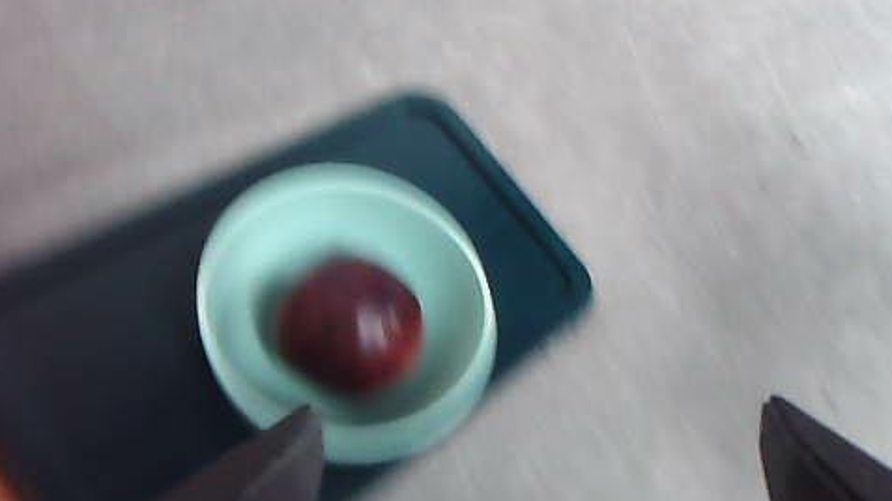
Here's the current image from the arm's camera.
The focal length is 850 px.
[request] How far forward along the tool axis does the teal bowl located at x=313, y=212 sit relative to the gripper's fingertips?
[reply] 260 millimeters
[request] Is the teal bowl leftward or rightward of the gripper?
[reply] left
